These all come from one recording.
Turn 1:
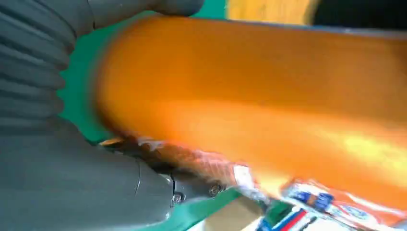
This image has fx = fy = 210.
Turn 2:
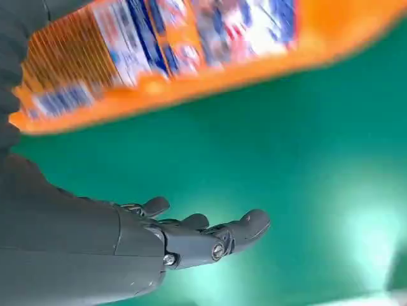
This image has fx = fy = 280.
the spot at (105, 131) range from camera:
24.6 centimeters.
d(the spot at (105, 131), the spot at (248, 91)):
12.9 centimeters.
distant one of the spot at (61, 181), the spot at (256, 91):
The spot at (61, 181).
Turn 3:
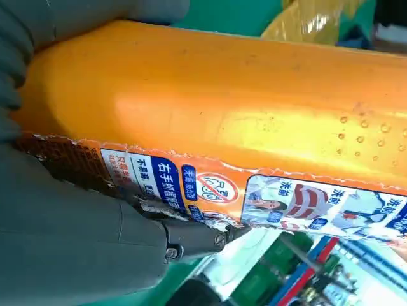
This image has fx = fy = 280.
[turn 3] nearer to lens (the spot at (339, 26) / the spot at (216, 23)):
The spot at (216, 23).
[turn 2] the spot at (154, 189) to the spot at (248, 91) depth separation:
6.8 centimeters.
